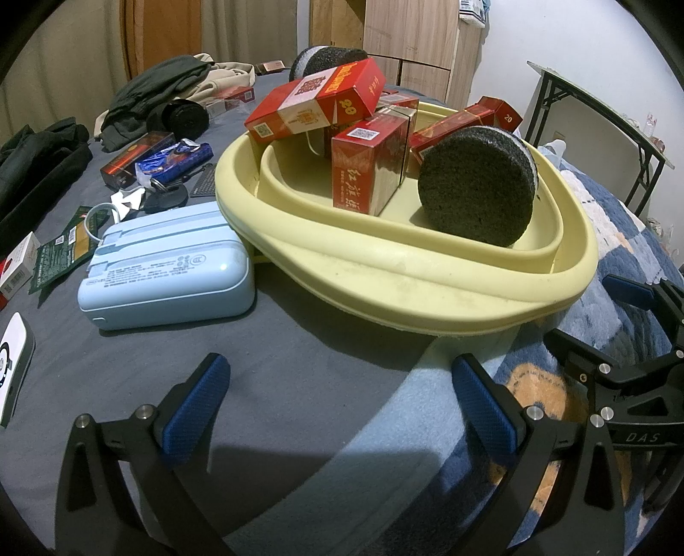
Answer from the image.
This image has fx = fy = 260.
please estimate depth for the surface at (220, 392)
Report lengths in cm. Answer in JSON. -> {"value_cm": 8.8}
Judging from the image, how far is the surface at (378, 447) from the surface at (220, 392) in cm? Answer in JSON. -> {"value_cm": 6.4}
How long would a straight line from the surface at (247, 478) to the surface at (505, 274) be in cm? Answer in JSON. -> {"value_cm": 12.0}
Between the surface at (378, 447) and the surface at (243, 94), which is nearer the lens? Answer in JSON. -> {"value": "surface at (378, 447)"}
